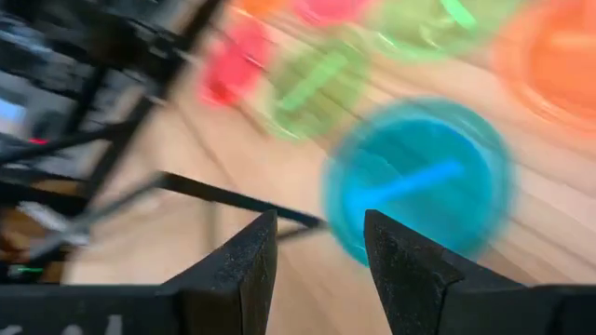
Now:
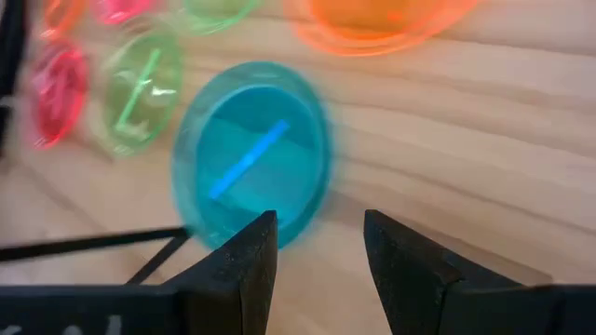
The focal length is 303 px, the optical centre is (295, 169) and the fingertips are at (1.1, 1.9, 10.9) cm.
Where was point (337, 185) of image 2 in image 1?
[496, 242]
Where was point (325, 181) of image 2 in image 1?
[486, 234]
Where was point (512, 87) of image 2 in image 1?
out of view
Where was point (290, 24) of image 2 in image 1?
[494, 77]
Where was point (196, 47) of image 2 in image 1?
[385, 67]
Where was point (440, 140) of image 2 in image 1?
out of view
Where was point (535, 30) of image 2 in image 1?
out of view
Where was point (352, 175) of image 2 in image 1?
[514, 239]
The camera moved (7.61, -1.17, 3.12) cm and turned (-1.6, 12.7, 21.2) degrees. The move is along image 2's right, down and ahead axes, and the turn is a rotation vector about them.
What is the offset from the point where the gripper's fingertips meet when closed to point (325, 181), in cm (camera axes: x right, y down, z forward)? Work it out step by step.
Same point in image 1: (486, 234)
Lens distortion: small
Corrected for the turn = (486, 234) rotated by (1.6, -12.7, -21.2) degrees = (411, 165)
Shift in x = 411 - 325 = 86 px
Pixels from centre = 411 - 295 = 116 px
Depth = (focal length * move right - pixels from centre * move ahead) / shift = (303 * 7.61 - 116 * 3.12) / 86 = (2305.83 - 361.92) / 86 = 1943.91 / 86 = 22.6 cm
Right of the camera = (x - centre x) * depth / focal length = (325 - 295) * 22.6 / 303 = 2.2 cm
Down from the camera = (y - centre y) * depth / focal length = (181 - 169) * 22.6 / 303 = 0.9 cm
Offset = (right, down, depth) - fingertips = (2.2, 0.9, 22.6) - (1.1, 1.9, 10.9) = (1.1, -1.0, 11.7) cm
Between the fingers? no
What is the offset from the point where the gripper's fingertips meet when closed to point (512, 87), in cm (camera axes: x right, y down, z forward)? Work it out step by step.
Same point in image 1: out of view, so can't triangulate
Depth: about 17.3 cm
Right of the camera: about 12.6 cm
Down from the camera: about -4.7 cm
Offset = (right, down, depth) - fingertips = (12.6, -4.7, 17.3) - (1.1, 1.9, 10.9) = (11.5, -6.6, 6.4) cm
Between the fingers? no
